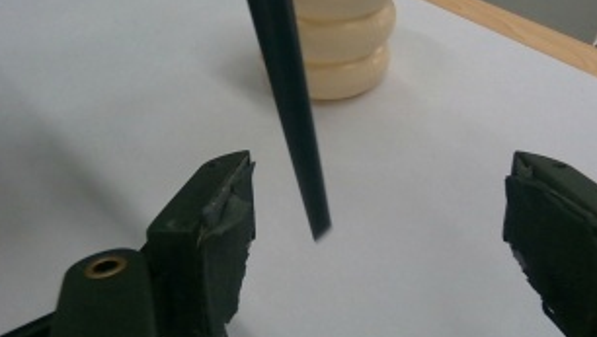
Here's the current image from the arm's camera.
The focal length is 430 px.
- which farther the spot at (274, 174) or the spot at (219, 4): The spot at (219, 4).
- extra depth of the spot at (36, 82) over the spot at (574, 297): 26.2 cm.
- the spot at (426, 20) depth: 40.7 cm.
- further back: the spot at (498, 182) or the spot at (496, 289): The spot at (498, 182).
